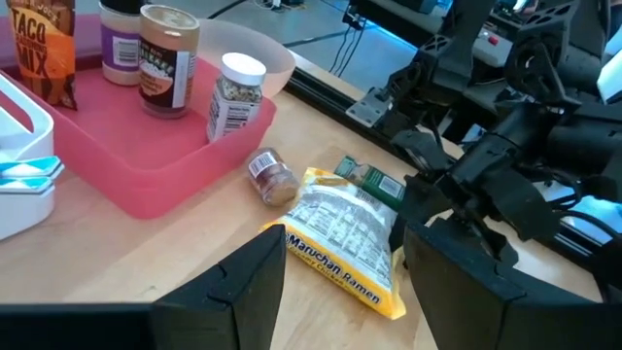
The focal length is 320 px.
How far are you from the small jar at x=236, y=97? Measure from the fingertips. (Unit: cm) Leave out the unit.
=> 24.9
How far must I translate sideways so my jaws align with the green packet? (Unit: cm) Leave out the unit. Positive means right.
=> 4.5
If the gripper moves 40 cm in the direction it points, is it still short of the green packet, or not? Reply YES or NO.
=> NO
